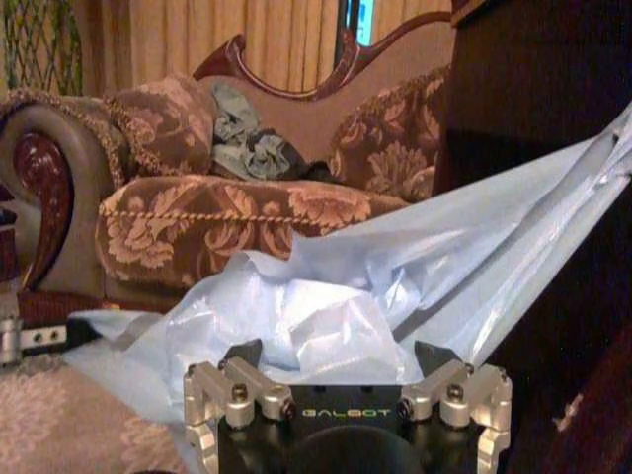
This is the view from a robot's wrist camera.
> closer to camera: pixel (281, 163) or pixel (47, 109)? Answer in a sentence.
It looks like pixel (47, 109) is nearer.
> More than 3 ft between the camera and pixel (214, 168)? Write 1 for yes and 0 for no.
1
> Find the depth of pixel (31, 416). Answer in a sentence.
The depth is 2.8 ft.
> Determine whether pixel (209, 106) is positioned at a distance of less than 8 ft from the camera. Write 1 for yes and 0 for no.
1
